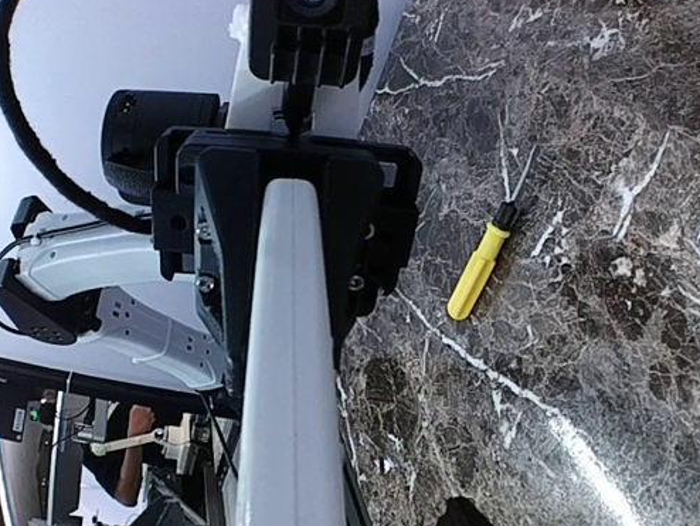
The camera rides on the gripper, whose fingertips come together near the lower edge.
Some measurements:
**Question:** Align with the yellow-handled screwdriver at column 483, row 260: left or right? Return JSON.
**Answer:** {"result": "right"}

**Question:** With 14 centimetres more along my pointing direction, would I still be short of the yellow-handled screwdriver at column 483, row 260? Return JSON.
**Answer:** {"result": true}

